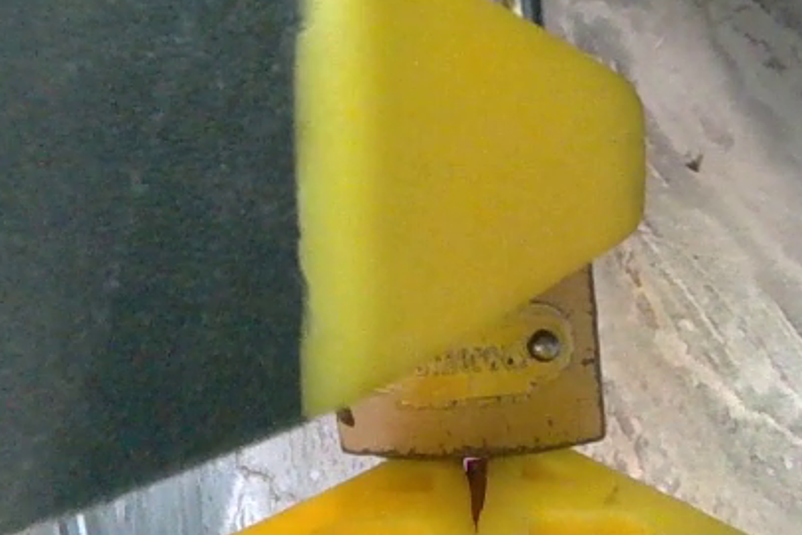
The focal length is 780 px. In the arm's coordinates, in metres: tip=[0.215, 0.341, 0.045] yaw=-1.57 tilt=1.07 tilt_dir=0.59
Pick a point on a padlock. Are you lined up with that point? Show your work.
Padlock: at (519, 387)
Where the gripper would land if lowered vertically: (476, 478)
Error right in the image ≈ 0.017 m
Error up in the image ≈ 0.008 m
Image right, in the arm's axes = (cos(yaw), sin(yaw)) = (cos(-1.57), sin(-1.57)) = (0.001, -1.000)
Image up, in the arm's axes = (-sin(yaw), cos(yaw)) = (1.000, 0.001)
Move = error right × image right + error up × image up = 0.017 × (0.001, -1.000) + 0.008 × (1.000, 0.001) = (0.008, -0.017) m
Target = tip + move = (0.215, 0.341) + (0.008, -0.017) = (0.223, 0.324) m
Distance to move = √(0.008² + (-0.017)²) = 0.019 m
Lined up (within 0.02 m)? 0.019 < 0.02, so yes
